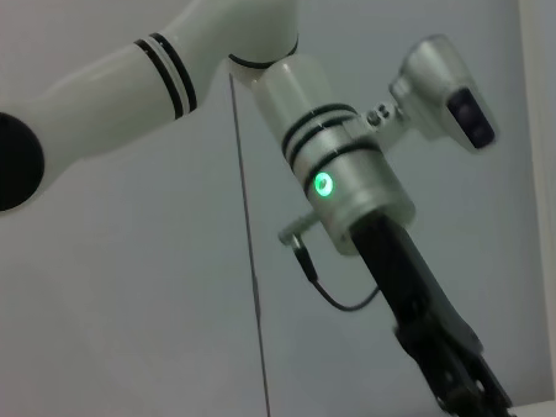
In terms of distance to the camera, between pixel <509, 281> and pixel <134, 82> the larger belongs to pixel <509, 281>.
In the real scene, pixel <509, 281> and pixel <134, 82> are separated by 60.2 cm, point to point.
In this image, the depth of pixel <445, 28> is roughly 88.1 cm.
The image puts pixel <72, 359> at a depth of 80.6 cm.
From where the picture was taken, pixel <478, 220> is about 90.3 cm away.
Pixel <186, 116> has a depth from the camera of 82.4 cm.
